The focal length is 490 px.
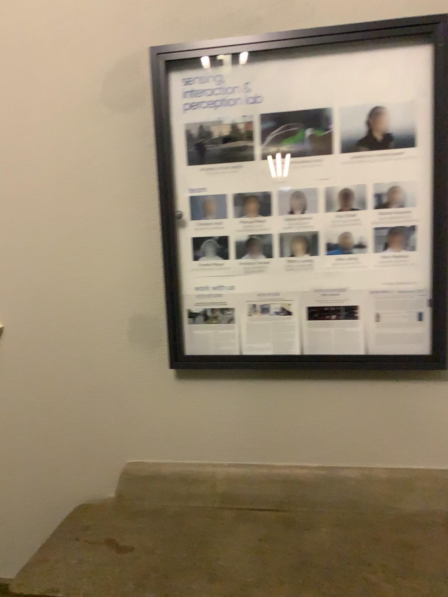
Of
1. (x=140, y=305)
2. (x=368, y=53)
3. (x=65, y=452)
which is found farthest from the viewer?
(x=65, y=452)

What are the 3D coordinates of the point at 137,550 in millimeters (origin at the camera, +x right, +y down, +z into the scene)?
(-277, 838, 1602)

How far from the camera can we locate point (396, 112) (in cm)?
162

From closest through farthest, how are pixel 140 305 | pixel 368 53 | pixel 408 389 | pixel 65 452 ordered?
pixel 368 53 < pixel 408 389 < pixel 140 305 < pixel 65 452

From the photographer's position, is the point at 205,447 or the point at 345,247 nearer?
the point at 345,247

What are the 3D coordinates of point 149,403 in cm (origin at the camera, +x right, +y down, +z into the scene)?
(-28, 43, 191)

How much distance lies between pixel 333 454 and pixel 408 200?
940mm

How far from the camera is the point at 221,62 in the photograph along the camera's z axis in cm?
169

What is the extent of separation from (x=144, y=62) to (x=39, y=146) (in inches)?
19.8

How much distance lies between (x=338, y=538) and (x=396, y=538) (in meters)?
0.18

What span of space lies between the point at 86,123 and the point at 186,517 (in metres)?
1.47

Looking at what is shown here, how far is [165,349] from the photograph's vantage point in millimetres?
1864

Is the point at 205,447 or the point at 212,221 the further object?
the point at 205,447

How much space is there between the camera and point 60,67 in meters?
1.80

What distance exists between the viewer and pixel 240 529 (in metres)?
1.68

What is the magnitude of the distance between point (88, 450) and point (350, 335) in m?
1.12

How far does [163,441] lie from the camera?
6.29 feet

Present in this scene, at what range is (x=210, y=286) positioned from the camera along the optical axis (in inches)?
71.2

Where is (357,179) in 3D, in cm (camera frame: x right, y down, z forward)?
(45, -38, 167)

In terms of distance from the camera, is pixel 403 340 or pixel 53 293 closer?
pixel 403 340

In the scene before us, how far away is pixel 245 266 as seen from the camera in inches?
69.8

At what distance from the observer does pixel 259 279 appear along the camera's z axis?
1.77 meters

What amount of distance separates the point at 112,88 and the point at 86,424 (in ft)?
4.20
